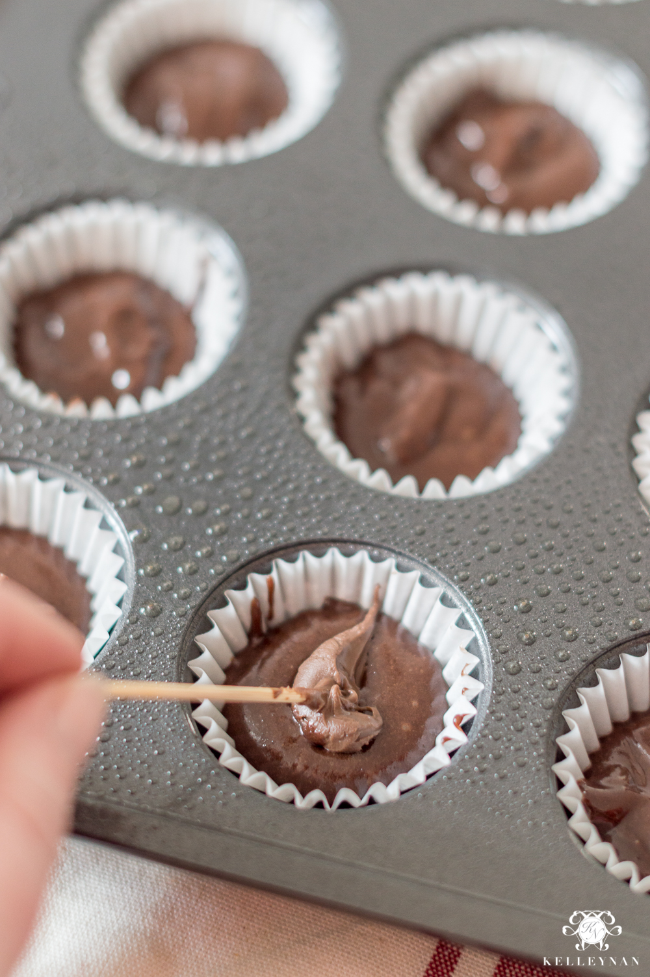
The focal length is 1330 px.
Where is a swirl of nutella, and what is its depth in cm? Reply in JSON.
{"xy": [338, 690], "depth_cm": 31.7}
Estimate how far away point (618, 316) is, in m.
0.388
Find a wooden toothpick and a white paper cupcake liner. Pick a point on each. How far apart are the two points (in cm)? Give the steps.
Wooden toothpick: pixel (205, 693), depth: about 28.7 cm
White paper cupcake liner: pixel (356, 590), depth: about 35.1 cm
Offset in the image plane: about 3.8 cm
Depth offset = 35.1 - 28.7 = 6.4 cm
Distance = sqrt(offset in the image plane^2 + depth offset^2) = sqrt(3.8^2 + 6.4^2) = 7.4 cm
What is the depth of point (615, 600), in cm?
33.6
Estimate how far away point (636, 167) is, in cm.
42.8
